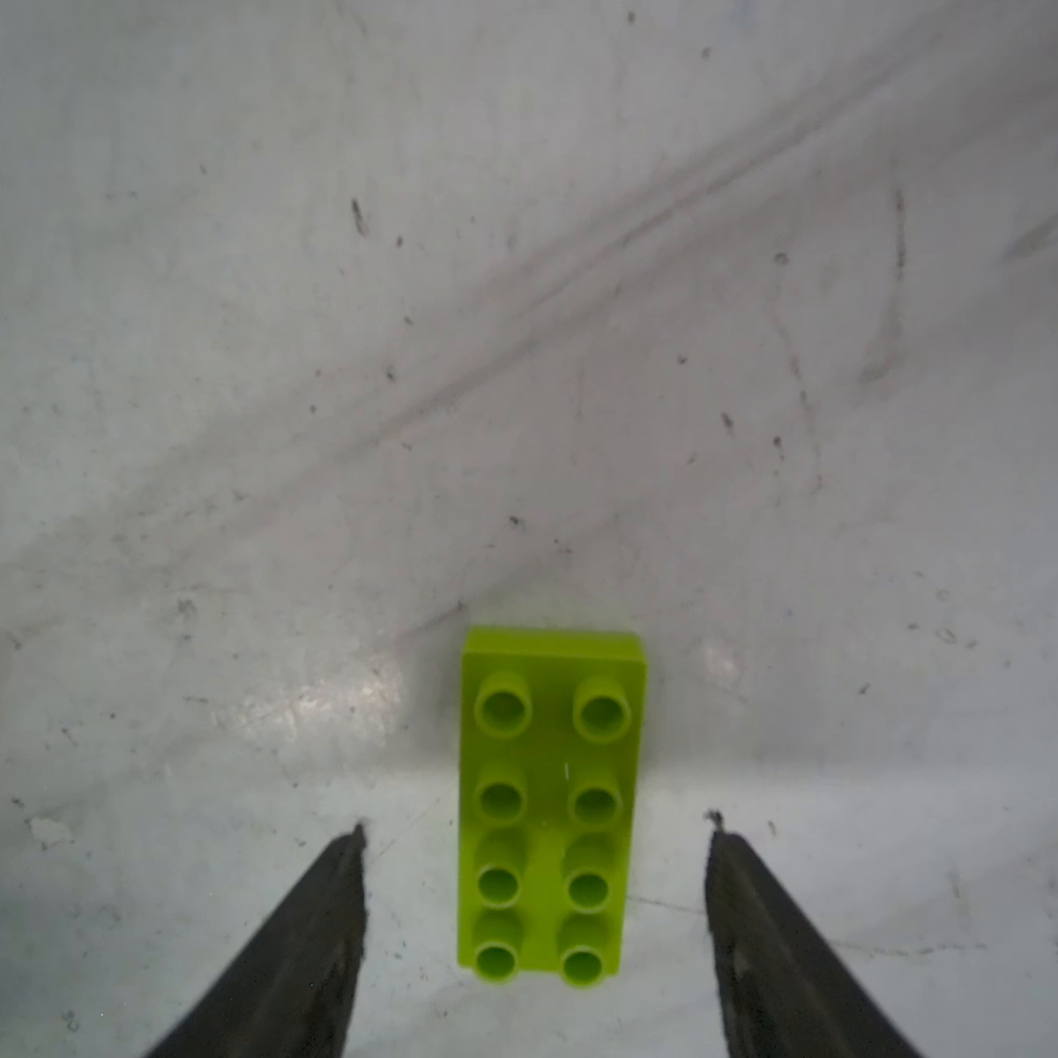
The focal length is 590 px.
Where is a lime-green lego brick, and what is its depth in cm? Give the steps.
Pixel: (553, 689)
Edges: (540, 971), (556, 632)
Span in pixels = sqrt((556 - 540)^2 + (971 - 632)^2) = 339 px
Physical span: about 6.2 cm
Distance = focal length * physical span / span in pixels = 590 * 6.2 / 339 = 10.8 cm
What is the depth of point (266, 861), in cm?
12.2
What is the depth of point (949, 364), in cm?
9.8
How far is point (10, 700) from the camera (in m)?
0.12
